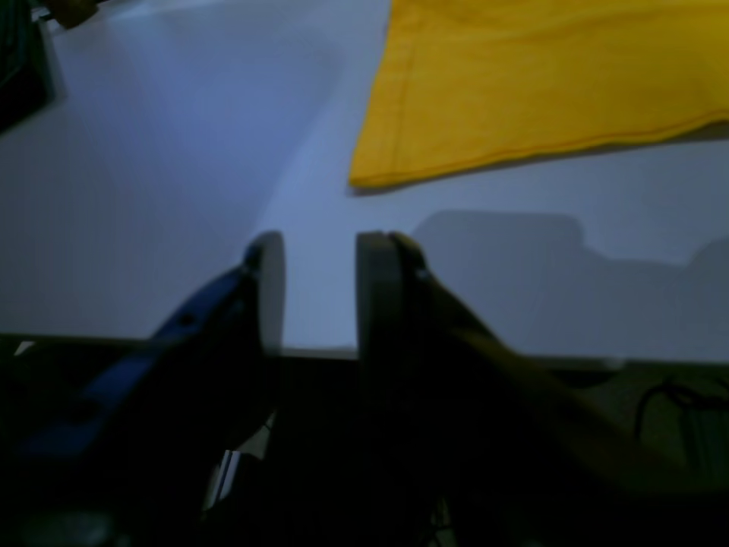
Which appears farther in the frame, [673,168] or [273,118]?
[273,118]

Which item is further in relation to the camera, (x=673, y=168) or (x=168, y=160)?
(x=168, y=160)

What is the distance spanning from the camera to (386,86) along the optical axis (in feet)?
0.78

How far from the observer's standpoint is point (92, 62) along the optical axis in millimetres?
456

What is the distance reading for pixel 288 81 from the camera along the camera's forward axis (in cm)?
28.5

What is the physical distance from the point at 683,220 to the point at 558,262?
0.133ft

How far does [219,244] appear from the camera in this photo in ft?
0.68

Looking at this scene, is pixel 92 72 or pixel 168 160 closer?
pixel 168 160

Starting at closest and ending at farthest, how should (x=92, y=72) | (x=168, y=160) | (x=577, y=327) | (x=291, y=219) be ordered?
(x=577, y=327) < (x=291, y=219) < (x=168, y=160) < (x=92, y=72)

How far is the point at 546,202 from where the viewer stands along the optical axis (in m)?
0.16

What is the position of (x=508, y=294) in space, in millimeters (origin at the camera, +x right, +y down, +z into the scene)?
(48, 7, 145)

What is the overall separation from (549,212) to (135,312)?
0.19 m

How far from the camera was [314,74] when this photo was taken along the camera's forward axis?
27.9 centimetres

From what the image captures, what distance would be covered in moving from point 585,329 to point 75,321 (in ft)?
0.77

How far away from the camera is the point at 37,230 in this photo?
278 mm

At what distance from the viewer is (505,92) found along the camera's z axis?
205 mm

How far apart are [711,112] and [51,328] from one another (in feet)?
1.04

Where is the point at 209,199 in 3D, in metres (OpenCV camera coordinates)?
(-0.090, -0.043, 0.233)

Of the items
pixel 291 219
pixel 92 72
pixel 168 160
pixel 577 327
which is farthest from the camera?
pixel 92 72

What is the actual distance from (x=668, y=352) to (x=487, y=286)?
53 mm

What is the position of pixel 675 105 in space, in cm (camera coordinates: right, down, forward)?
(12.0, -6.5, 17.0)

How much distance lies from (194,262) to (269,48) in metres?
0.22

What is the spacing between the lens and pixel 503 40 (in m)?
0.23
